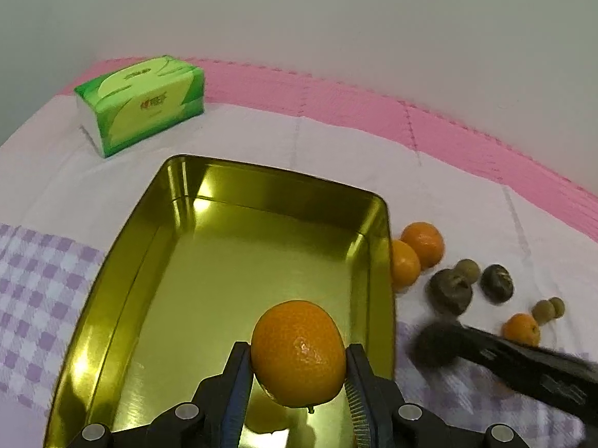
Of the orange near (296, 351) and the green tissue pack, how many sit further left in the photo than the green tissue pack: one or none?
A. one
B. none
=> B.
In the camera image, which way does the gripper travel when it goes straight from the dark brown round fruit near (496, 281) over to the orange near (296, 351): right or left?
A. left
B. right
=> A.
From the camera's view, to catch the green tissue pack before it topples sideways into the dark brown round fruit near (496, 281), put the support on its right or left side?
A. left
B. right
=> B.
If a horizontal line sweeps up the photo from its bottom edge, which would it touch first, the green tissue pack or the dark brown round fruit near (496, 281)?
A. the dark brown round fruit
B. the green tissue pack
=> A.
